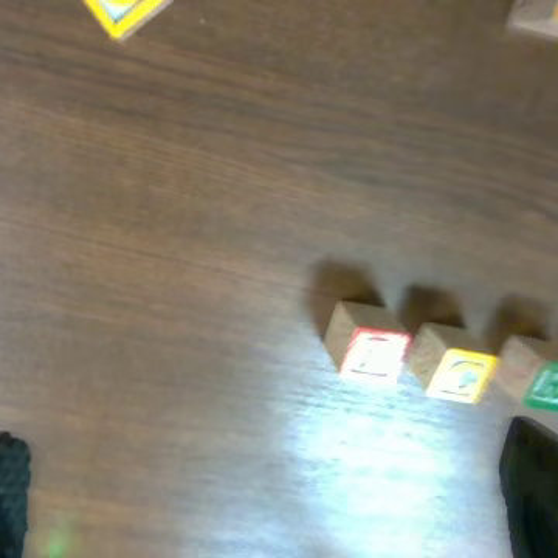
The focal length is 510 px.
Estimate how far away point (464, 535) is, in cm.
36.0
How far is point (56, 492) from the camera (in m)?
0.296
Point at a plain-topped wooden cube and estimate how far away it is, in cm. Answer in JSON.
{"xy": [538, 374], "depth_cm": 27.3}
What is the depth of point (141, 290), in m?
0.254
